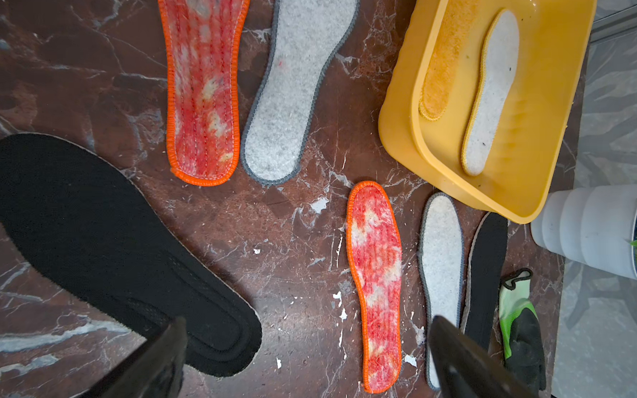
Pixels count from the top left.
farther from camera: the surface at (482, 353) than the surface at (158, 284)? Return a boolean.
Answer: false
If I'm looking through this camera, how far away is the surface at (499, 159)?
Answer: About 370 mm from the camera.
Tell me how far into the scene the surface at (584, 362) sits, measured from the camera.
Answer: Its depth is about 514 mm.
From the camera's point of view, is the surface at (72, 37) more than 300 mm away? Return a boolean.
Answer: false
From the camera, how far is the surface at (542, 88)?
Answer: 358 mm or so.
